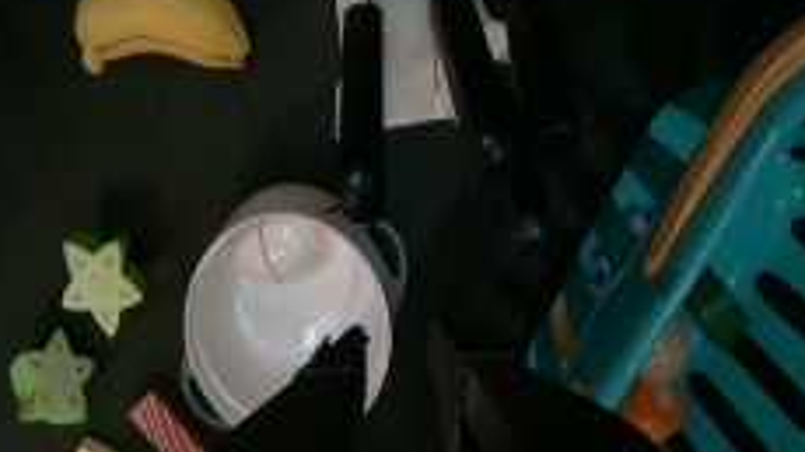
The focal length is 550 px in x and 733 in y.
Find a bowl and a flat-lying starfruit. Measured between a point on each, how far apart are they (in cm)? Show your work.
Bowl: pixel (278, 310), depth ≈ 33.2 cm
Flat-lying starfruit: pixel (57, 380), depth ≈ 35.3 cm
Gap across the image ≈ 15.1 cm
Depth gap = 35.3 − 33.2 = 2.1 cm
Straight-line distance = √(gap across the image² + depth gap²) = √(15.1² + 2.1²) = 15.2 cm
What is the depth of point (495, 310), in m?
0.342
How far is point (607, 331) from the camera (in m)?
0.285
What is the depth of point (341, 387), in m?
0.107
